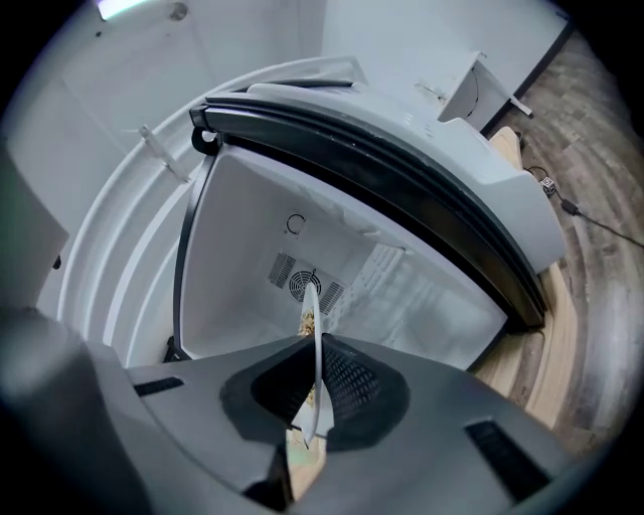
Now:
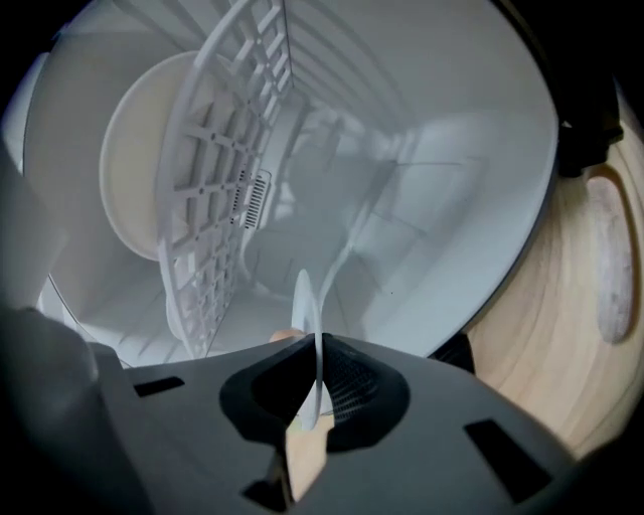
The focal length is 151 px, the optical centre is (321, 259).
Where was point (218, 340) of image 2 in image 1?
hidden
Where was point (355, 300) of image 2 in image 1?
hidden
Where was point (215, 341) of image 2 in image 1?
hidden
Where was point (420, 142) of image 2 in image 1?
[427, 296]
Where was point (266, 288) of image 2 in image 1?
hidden
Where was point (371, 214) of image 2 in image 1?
[393, 325]
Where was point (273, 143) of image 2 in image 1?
[345, 273]
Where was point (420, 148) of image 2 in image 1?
[426, 300]
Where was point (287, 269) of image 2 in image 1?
hidden
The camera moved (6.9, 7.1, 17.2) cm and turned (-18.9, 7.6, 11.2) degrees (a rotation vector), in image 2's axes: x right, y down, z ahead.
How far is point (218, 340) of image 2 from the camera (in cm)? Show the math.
Match in image 1: hidden, so can't triangulate
Estimated depth ≈ 18.1 cm
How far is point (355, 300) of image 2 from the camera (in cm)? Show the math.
Match in image 1: hidden, so can't triangulate
Estimated depth ≈ 18.1 cm
